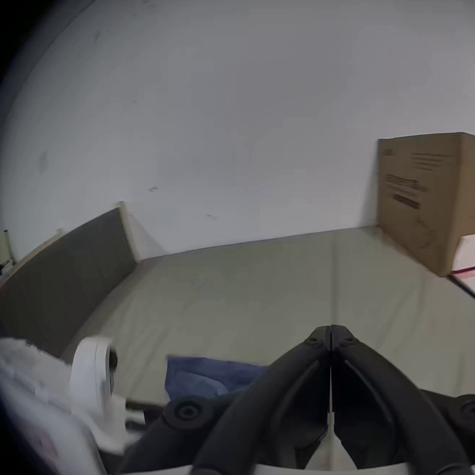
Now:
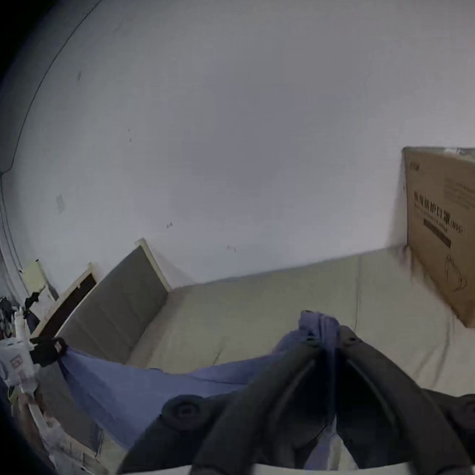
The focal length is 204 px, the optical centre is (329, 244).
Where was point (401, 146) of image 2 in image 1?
[375, 138]
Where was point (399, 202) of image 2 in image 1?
[371, 184]
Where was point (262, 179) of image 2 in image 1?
[250, 150]
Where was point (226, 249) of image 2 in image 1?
[203, 218]
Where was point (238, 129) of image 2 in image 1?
[236, 104]
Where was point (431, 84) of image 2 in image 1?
[405, 87]
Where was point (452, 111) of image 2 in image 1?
[421, 111]
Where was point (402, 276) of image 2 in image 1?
[374, 246]
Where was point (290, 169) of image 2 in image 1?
[277, 144]
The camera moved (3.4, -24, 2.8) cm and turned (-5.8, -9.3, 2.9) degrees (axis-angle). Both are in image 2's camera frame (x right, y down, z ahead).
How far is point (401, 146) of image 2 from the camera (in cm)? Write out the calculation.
Match in image 1: (375, 138)
Lens distortion: too large to triangulate
Depth by eye ≈ 83.0 cm
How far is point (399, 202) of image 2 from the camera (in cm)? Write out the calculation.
Match in image 1: (371, 184)
Lens distortion: small
Corrected for the turn = (371, 184) rotated by (5.8, 9.3, -2.9) degrees = (405, 154)
Parallax in y = 154 - 202 = -48 px
Pixels from centre = 154 - 244 = -90 px
Depth = (focal length * move down - pixels from centre * move ahead) / parallax = (204 * (-24) - (-90) * 2.8) / (-48) = (-4896 - (-252)) / (-48) = -4644 / (-48) = 96.8 cm
